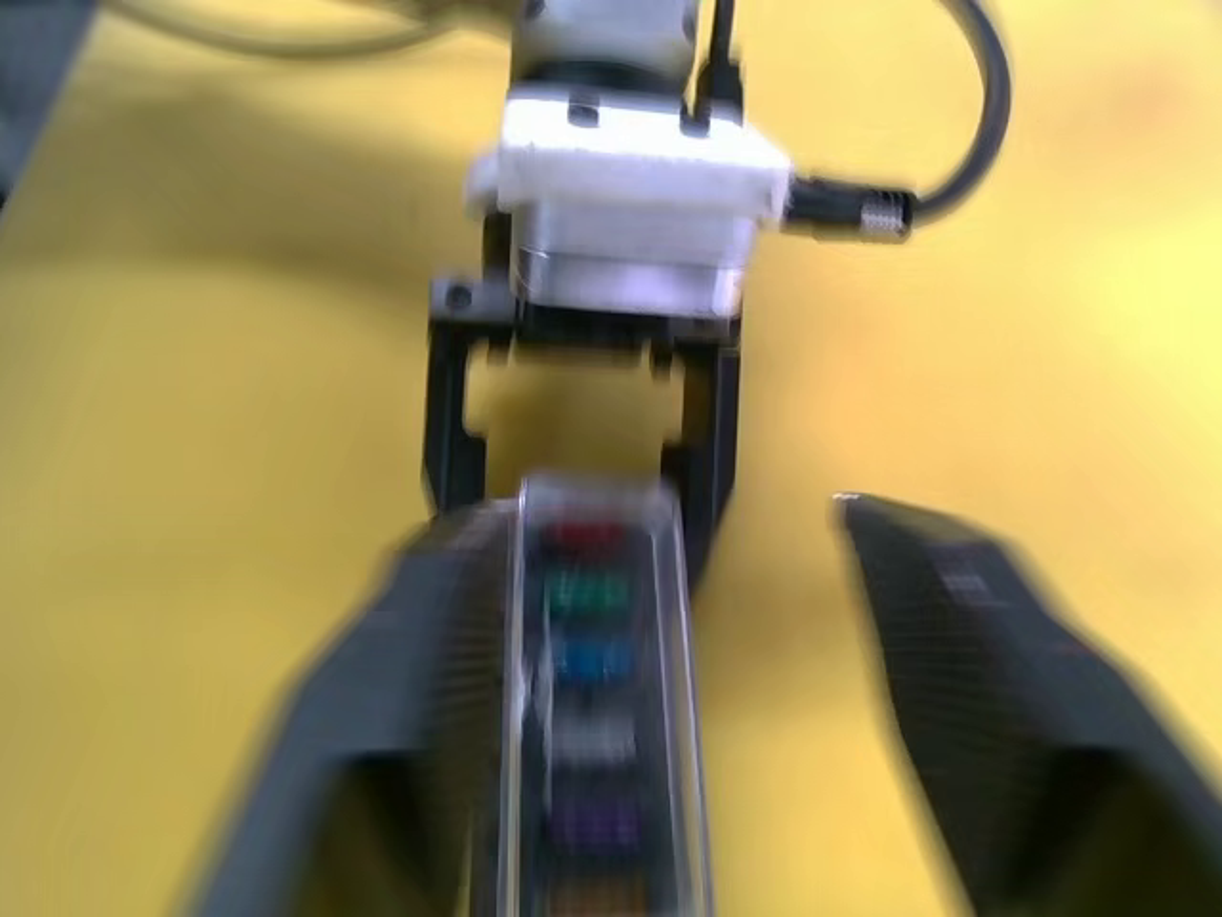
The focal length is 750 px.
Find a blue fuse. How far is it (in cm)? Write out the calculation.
Pixel: (583, 660)
Endpoints: (554, 661), (631, 661)
Size in pixels = 631 - 554 = 77 px
True size: about 1.6 cm
Distance = focal length * true size / size in pixels = 750 * 1.6 / 77 = 15.6 cm
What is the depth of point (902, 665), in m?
0.081
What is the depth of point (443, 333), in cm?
17.7
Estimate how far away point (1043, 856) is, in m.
0.063
